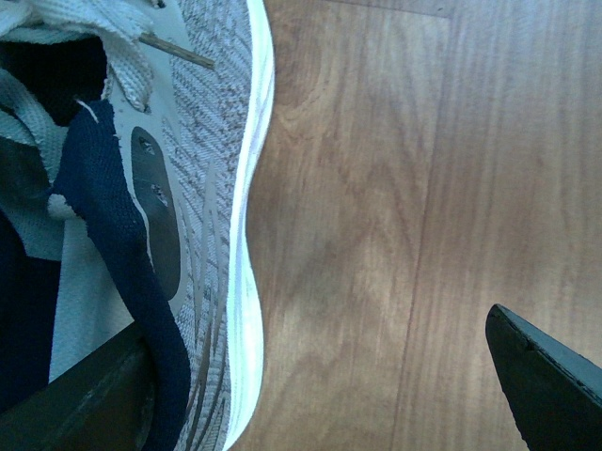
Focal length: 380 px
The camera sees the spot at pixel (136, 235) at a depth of 7 cm.
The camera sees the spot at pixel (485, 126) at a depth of 19 cm.
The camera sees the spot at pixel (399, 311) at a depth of 18 cm.
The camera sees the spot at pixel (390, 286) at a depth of 18 cm.
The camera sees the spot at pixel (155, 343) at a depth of 8 cm.
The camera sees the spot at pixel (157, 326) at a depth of 8 cm.
